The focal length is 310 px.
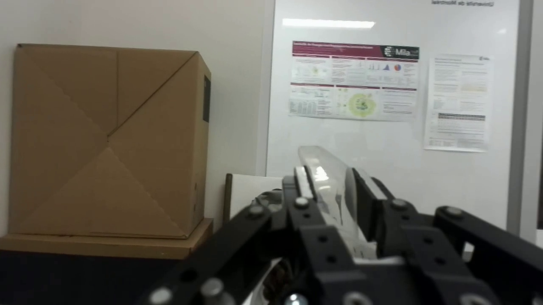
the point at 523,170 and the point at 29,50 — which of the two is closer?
the point at 29,50

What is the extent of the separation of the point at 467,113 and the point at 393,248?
159.3cm

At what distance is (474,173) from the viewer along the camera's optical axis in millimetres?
1446

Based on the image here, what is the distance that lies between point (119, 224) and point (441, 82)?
1.466m

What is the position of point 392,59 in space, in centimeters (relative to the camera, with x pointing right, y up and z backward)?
(56.2, 43.6, -145.6)

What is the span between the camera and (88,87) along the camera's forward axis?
101.8 centimetres

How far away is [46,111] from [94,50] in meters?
0.251

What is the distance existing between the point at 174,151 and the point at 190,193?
0.497 feet

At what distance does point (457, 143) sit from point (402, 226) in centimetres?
156.0

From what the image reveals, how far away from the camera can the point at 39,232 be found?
3.298 ft

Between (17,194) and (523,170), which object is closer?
(17,194)

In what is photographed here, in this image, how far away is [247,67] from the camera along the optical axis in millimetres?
1382

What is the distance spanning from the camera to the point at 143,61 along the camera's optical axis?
40.34 inches

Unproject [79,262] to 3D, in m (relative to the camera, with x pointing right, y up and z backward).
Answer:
(-0.602, -0.343, -0.973)

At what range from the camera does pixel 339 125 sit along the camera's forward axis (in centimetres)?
145.5

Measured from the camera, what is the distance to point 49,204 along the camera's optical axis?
100.8 cm

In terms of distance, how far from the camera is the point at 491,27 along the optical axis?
4.686 feet

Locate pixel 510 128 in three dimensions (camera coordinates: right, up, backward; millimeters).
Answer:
(1079, 113, -1414)

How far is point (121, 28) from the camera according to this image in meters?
1.324

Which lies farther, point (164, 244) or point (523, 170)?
point (523, 170)

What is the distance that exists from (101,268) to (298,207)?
3.494 ft
